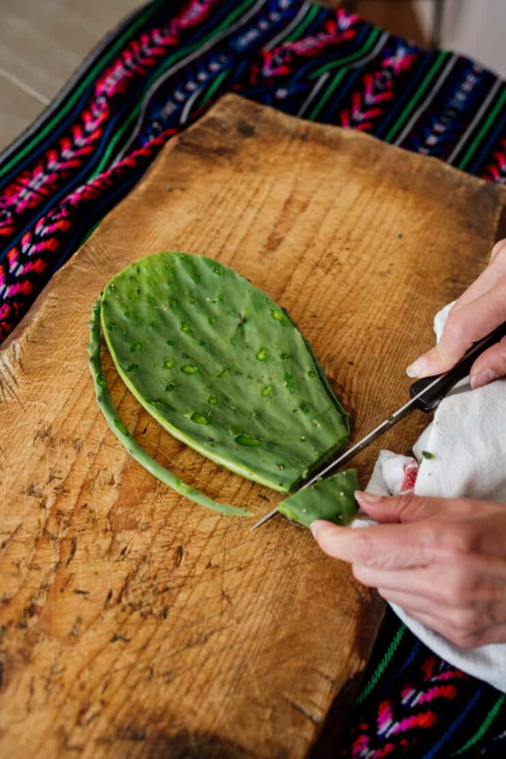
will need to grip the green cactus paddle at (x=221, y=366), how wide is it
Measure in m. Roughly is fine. 0.10m
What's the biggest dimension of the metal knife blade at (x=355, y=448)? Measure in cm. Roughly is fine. 14cm
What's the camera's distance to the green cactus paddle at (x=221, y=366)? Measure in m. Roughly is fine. 0.66m
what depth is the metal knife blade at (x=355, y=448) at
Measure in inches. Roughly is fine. 25in
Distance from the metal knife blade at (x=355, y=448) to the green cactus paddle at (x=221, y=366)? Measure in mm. 94mm
